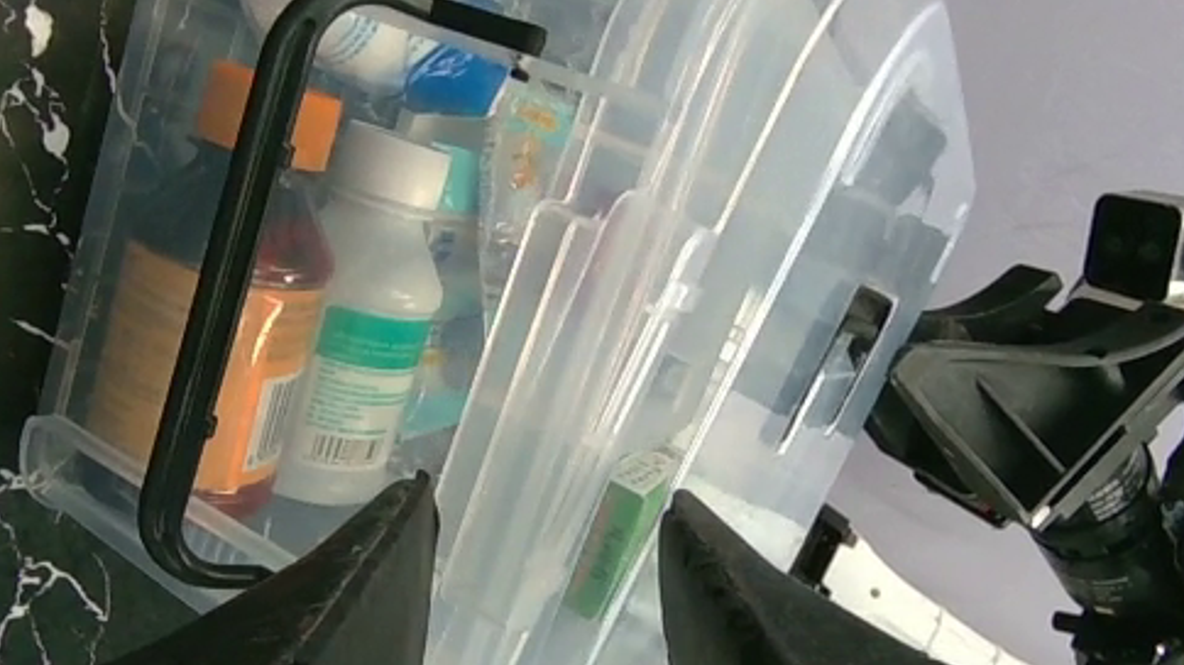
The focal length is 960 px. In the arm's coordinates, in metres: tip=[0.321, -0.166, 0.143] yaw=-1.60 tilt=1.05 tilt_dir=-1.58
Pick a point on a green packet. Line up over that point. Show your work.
Green packet: pixel (632, 502)
Going straight down, the gripper lands at: (540, 495)
Offset right in the picture ≈ 0.007 m
Offset up in the picture ≈ -0.003 m
Picture right, in the arm's axes = (cos(yaw), sin(yaw)) = (cos(-1.60), sin(-1.60)) = (-0.029, -1.000)
Picture up, in the arm's axes = (-sin(yaw), cos(yaw)) = (1.000, -0.029)
Move = offset right × picture right + offset up × picture up = 0.007 × (-0.029, -1.000) + (-0.003) × (1.000, -0.029) = (-0.003, -0.007) m
Target = tip + move = (0.321, -0.166) + (-0.003, -0.007) = (0.318, -0.173) m
Distance to move = √((-0.003)² + (-0.007)²) = 0.008 m
Lined up to begin with (within 0.02 m)? 0.008 < 0.02, so yes
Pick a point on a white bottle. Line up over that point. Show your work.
White bottle: pixel (387, 182)
Going straight down, the gripper lands at: (540, 495)
Offset right in the picture ≈ 0.040 m, after correcting for the viewing angle (in raw pixels, the point is left of the landing spot)
Offset up in the picture ≈ 0.011 m
Picture right, in the arm's axes = (cos(yaw), sin(yaw)) = (cos(-1.60), sin(-1.60)) = (-0.029, -1.000)
Picture up, in the arm's axes = (-sin(yaw), cos(yaw)) = (1.000, -0.029)
Move = offset right × picture right + offset up × picture up = 0.040 × (-0.029, -1.000) + 0.011 × (1.000, -0.029) = (0.010, -0.040) m
Target = tip + move = (0.321, -0.166) + (0.010, -0.040) = (0.331, -0.206) m
Distance to move = √(0.010² + (-0.040)²) = 0.041 m
Lined up to begin with (within 0.02 m)? 0.041 ≥ 0.02, so no
